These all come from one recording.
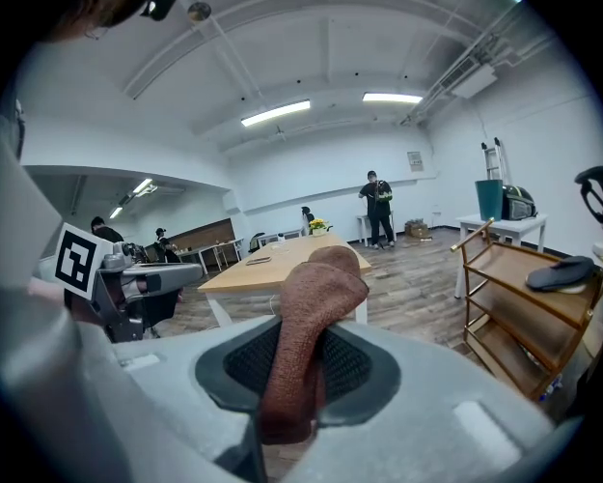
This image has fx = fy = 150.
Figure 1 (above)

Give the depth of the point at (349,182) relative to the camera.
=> 11.1 feet
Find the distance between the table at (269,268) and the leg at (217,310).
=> 1.2 feet
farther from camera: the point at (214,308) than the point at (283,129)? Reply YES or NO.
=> NO
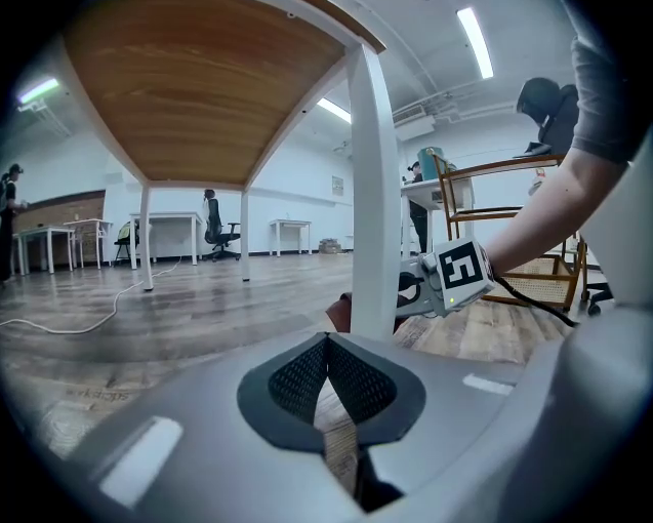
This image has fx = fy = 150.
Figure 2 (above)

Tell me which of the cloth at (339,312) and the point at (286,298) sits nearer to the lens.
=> The cloth at (339,312)
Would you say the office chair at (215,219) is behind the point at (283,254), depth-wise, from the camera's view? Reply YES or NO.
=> NO
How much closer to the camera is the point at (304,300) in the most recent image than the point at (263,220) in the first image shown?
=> 10.5 feet
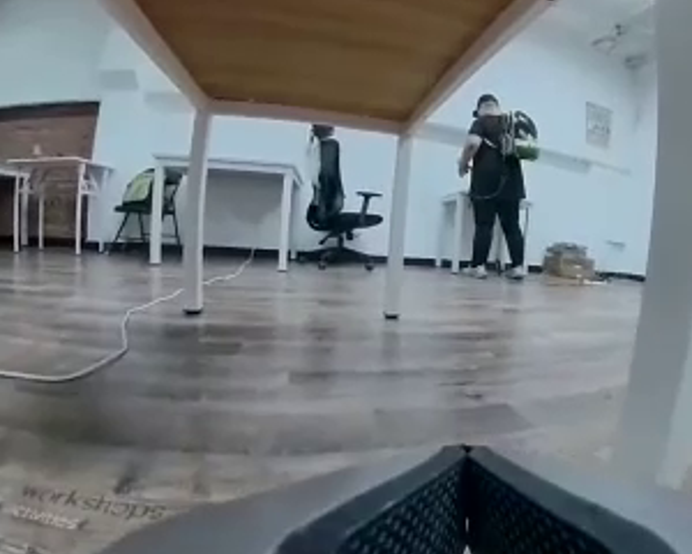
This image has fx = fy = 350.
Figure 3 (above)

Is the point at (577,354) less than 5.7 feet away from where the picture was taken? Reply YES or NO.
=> YES
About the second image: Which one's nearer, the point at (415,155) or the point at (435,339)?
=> The point at (435,339)
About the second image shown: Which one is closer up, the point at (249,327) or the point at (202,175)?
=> The point at (249,327)
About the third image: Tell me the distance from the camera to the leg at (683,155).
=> 0.5 feet
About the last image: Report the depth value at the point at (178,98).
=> 10.3 feet
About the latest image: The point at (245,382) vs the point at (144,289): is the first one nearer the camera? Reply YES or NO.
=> YES
